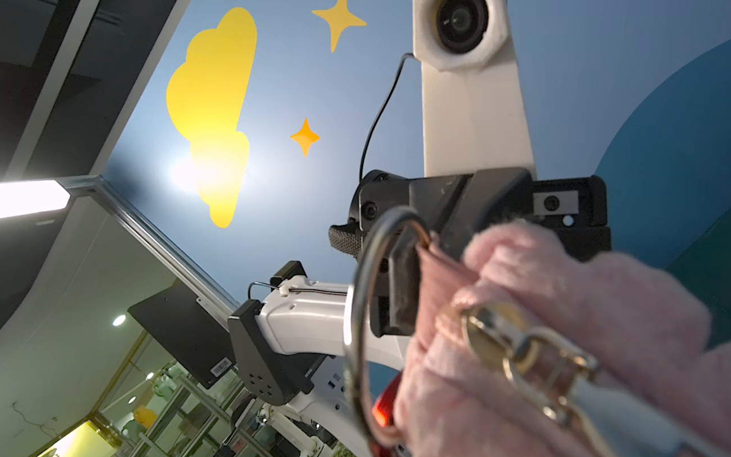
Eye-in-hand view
- Which is closer: the point at (x=330, y=413), the point at (x=410, y=295)? Reply in plain English.
- Checking the point at (x=330, y=413) against the point at (x=410, y=295), the one with less depth is the point at (x=410, y=295).
- distance camera the point at (x=440, y=196)
Round it. Reply in plain English.
- The distance between the camera and the point at (x=440, y=196) comes out to 0.14 m.
- Distance of the point at (x=357, y=387) from the lens? Round it. Reply in plain English.
- The point at (x=357, y=387) lies at roughly 0.10 m from the camera.
- Which is closer to where the photo was taken from, the point at (x=185, y=210) or the point at (x=507, y=133)? Reply in plain English.
- Between the point at (x=185, y=210) and the point at (x=507, y=133), the one closer to the camera is the point at (x=507, y=133).
- The point at (x=357, y=387) from the point at (x=185, y=210), distance? Round it. Reply in plain English.
- The point at (x=185, y=210) lies at a distance from the point at (x=357, y=387) of about 0.86 m.
- What's the depth to the point at (x=275, y=27)? Round it. Reply in plain English.
- Along the camera's viewing axis, the point at (x=275, y=27) is 0.75 m out.
